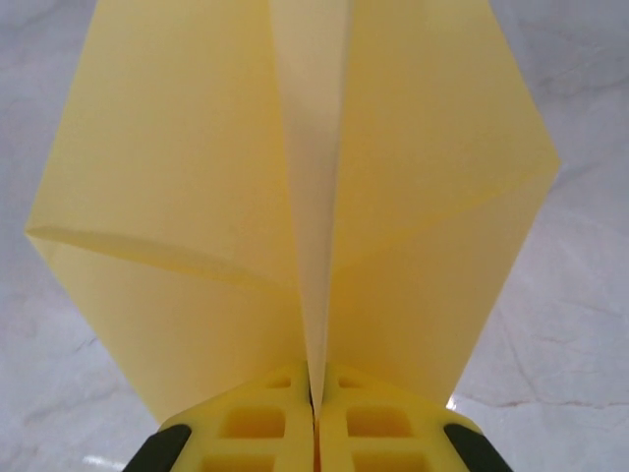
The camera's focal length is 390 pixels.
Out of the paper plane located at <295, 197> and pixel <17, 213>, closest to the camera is the paper plane located at <295, 197>.
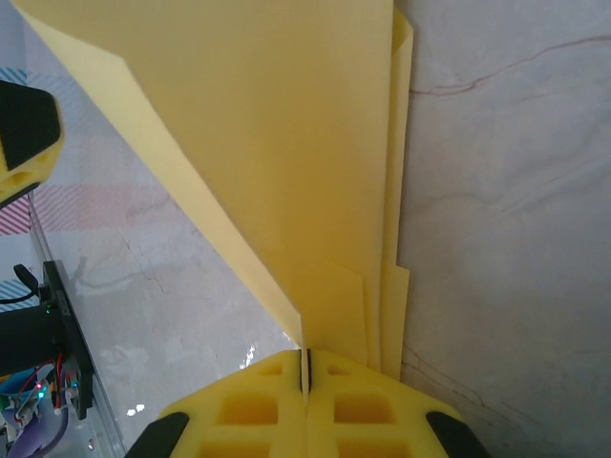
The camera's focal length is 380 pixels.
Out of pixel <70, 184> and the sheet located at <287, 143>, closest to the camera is the sheet located at <287, 143>.
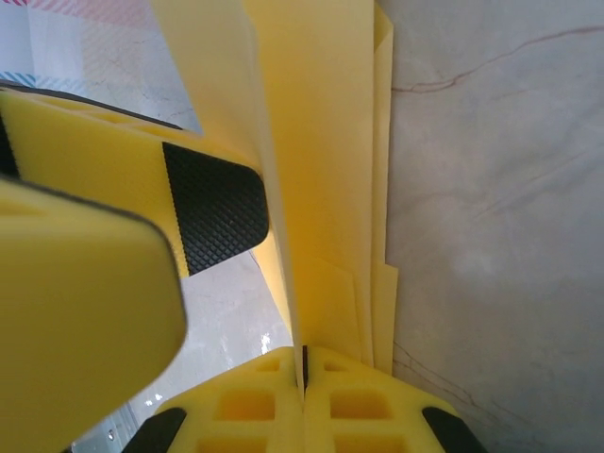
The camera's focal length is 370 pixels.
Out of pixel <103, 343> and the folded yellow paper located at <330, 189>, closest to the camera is pixel <103, 343>.
